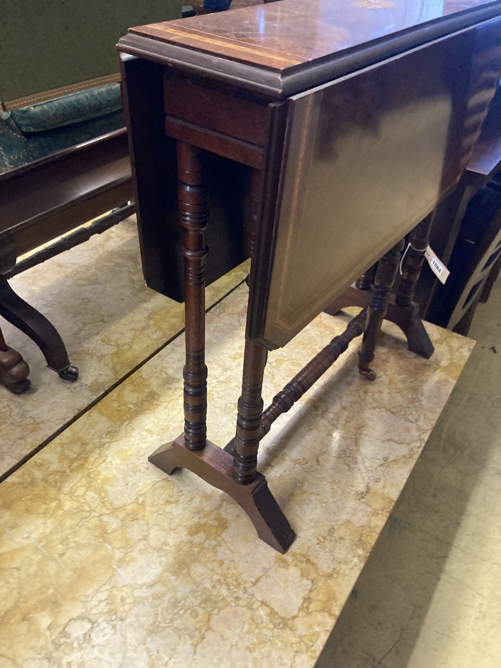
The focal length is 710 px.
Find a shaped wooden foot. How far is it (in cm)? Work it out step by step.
Location: (226, 482)
Edge pixels: (167, 443), (295, 536)
Span in pixels = √((295 − 167)² + (536 − 443)²) = 158 px
Real span ≈ 29.0 cm
Depth = focal length × real span ÷ span in pixels = 710 × 29.0 ÷ 158 = 130.3 cm
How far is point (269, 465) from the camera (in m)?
1.462
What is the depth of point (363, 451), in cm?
150.0
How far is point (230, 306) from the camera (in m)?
1.869
